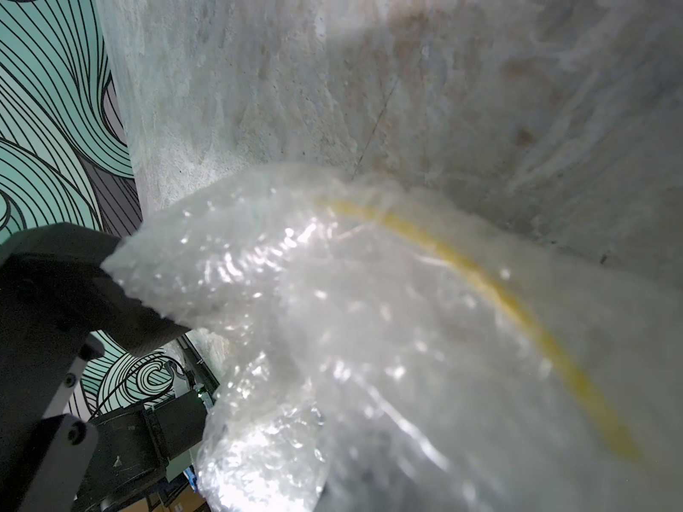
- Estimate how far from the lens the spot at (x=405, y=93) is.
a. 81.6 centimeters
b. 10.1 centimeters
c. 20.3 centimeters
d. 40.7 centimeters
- b
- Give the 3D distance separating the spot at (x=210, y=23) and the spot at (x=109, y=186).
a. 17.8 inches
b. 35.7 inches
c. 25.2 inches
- a
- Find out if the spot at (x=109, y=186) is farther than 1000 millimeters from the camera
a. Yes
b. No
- b
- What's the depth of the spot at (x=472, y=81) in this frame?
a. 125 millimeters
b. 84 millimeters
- b
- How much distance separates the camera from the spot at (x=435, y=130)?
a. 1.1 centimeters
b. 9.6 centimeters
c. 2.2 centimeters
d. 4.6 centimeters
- b
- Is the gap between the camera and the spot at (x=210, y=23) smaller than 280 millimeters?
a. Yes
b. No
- a
